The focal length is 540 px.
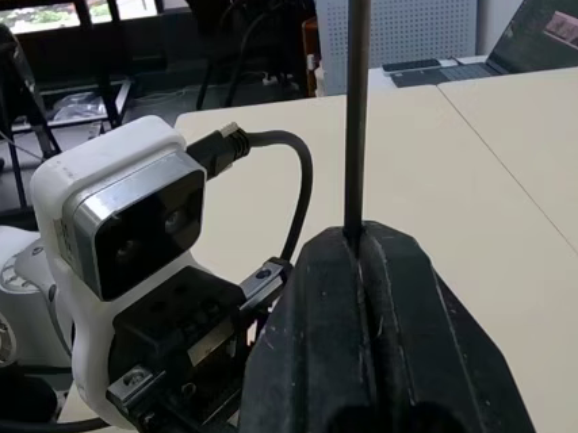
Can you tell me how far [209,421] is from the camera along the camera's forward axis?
0.170 meters

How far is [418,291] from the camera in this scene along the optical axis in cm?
7.2

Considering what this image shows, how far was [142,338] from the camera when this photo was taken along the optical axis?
17.2 centimetres

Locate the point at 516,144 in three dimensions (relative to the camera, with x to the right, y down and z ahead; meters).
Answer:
(0.249, -0.079, 0.574)

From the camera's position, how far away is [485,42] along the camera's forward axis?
1.239m

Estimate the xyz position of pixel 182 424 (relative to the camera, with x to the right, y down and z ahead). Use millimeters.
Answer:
(-33, 64, 166)

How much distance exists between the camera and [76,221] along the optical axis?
5.84 inches

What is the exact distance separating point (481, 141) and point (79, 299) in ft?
1.692

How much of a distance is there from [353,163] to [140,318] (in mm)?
117

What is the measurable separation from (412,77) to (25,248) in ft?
3.054

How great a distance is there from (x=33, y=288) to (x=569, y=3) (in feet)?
3.238

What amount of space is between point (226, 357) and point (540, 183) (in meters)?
0.416

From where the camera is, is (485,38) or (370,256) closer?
(370,256)

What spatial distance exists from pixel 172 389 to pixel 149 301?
32mm

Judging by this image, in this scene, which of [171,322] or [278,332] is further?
[171,322]

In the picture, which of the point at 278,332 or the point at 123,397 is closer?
the point at 278,332

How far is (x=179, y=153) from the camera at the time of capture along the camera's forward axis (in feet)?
0.552

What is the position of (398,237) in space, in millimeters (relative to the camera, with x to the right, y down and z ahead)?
(17, 3, 84)

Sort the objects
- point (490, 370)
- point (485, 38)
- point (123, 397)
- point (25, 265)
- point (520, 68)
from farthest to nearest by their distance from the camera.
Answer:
point (485, 38) > point (520, 68) > point (25, 265) > point (123, 397) > point (490, 370)

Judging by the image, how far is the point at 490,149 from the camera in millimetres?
572

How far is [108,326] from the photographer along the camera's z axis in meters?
0.182

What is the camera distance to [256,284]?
196 mm

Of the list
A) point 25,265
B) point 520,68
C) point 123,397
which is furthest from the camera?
point 520,68
